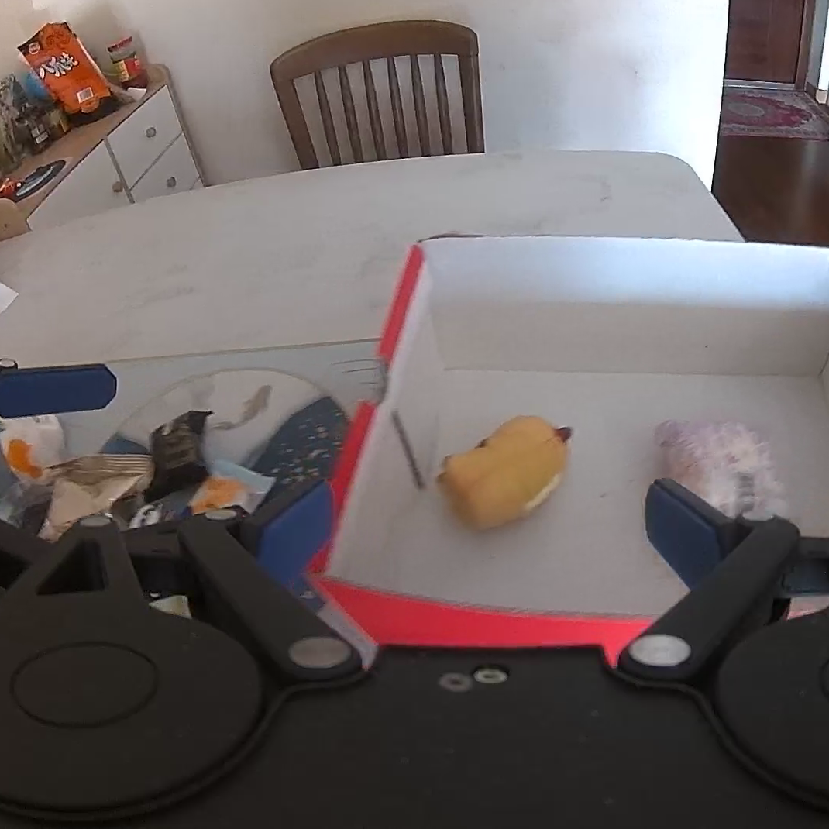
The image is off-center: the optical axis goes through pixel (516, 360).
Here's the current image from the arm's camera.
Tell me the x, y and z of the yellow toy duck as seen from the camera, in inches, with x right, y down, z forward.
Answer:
(0.3, 2.4, 11.8)
